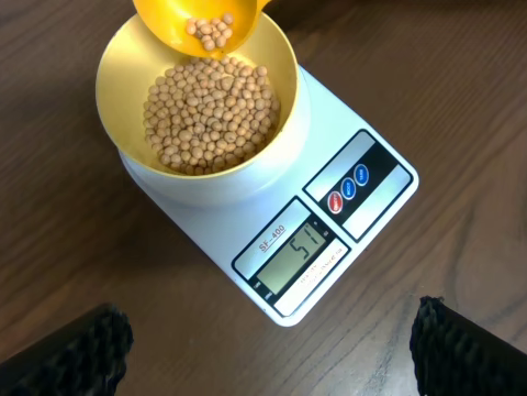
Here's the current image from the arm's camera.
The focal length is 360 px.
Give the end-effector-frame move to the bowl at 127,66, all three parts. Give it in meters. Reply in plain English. About 0.092 m to the left, 0.048 m up and 0.170 m forward.
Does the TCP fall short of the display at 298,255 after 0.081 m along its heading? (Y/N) Y.
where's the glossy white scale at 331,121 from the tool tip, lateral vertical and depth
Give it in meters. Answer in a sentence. I'd say 0.044 m to the right, 0.006 m up and 0.197 m forward.
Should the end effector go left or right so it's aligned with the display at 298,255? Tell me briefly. Looks like right.
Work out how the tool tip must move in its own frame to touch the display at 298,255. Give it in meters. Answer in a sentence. The TCP reaches the display at 298,255 after a tool-frame translation of 0.018 m to the right, 0.073 m down and 0.136 m forward.
